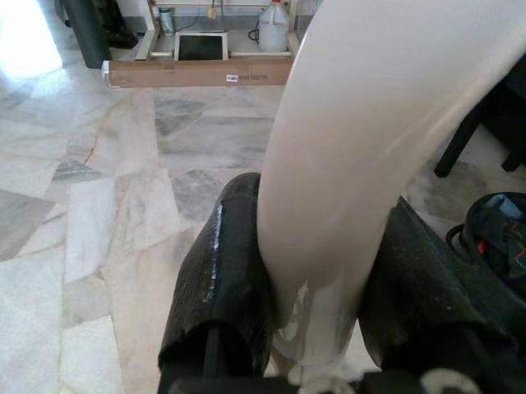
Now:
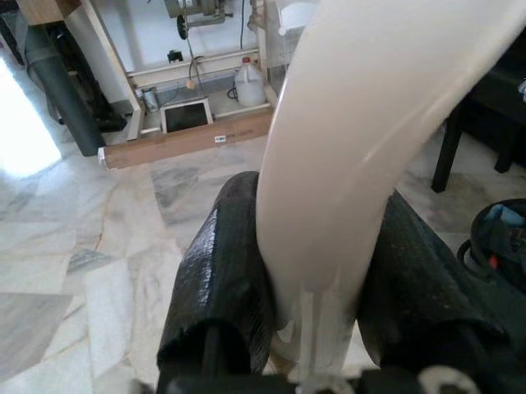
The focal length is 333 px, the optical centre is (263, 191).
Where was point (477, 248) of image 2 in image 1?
[469, 232]
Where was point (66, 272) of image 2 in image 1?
[51, 178]
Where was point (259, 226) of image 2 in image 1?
on the gripper
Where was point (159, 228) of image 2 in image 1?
[153, 155]
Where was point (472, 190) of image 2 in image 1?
[474, 181]
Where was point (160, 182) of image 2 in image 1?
[162, 110]
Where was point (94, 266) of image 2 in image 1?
[81, 179]
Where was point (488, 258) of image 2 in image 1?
[477, 242]
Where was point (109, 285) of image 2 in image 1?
[93, 200]
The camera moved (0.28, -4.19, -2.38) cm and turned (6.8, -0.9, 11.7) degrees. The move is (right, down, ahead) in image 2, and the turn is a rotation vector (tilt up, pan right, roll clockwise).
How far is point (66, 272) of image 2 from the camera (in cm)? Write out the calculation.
In image 1: (51, 178)
Lens distortion: small
Without the rotation = (51, 178) rotated by (-6.8, 0.9, -11.7) degrees = (62, 260)
Parallax in y = 260 - 272 = -12 px
Pixels from centre = 260 - 191 = 69 px
Depth = (focal length * move down - pixels from centre * move ahead) / parallax = (333 * (-4.19) - 69 * (-2.38)) / (-12) = (-1395.27 - (-164.22)) / (-12) = -1231.05 / (-12) = 102.6 cm
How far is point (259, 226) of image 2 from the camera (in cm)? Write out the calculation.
In image 1: it moves with the camera, so can't triangulate
Depth ~ 6.0 cm
